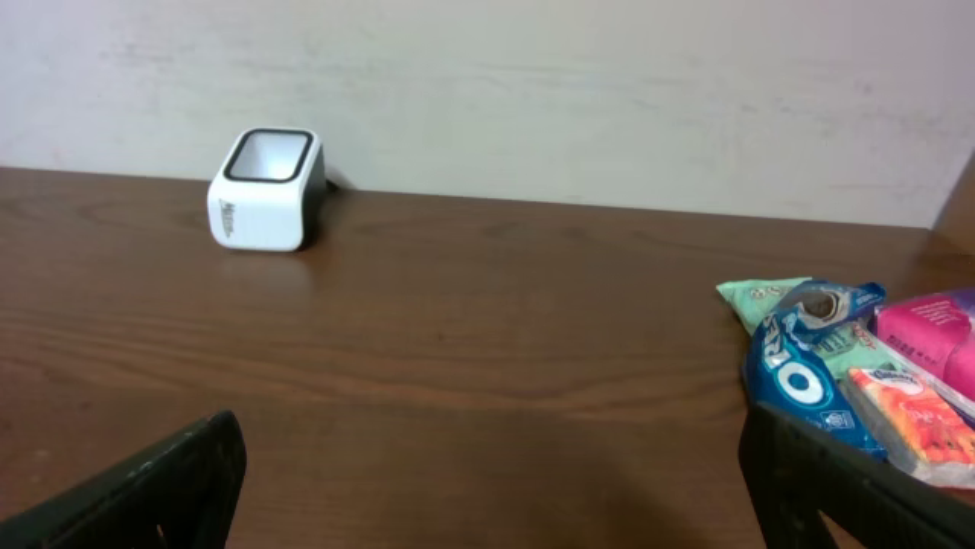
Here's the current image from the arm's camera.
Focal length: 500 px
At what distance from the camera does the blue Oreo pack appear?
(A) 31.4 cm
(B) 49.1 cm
A
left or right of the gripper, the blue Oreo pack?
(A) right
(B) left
A
